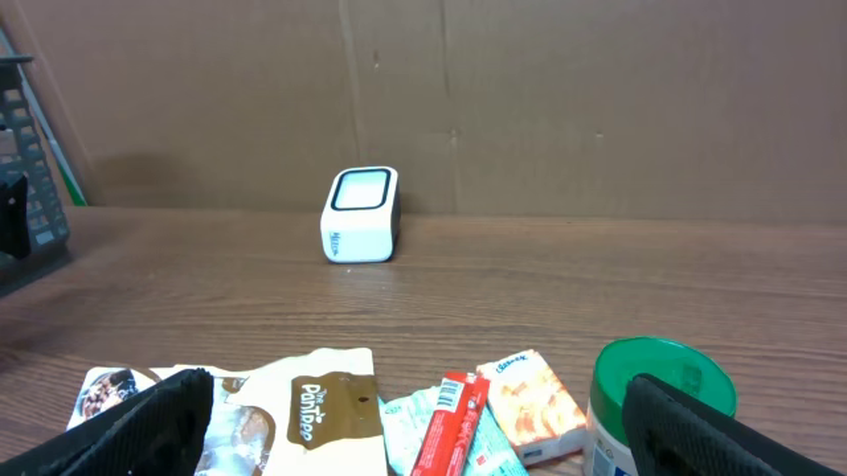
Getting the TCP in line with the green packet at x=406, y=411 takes 0.01 metres to the left and 0.16 metres down.
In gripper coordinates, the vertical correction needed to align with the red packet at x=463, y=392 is 0.15 metres down.
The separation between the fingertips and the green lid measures 0.19 metres.
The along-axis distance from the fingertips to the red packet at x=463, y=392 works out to 0.15 metres.
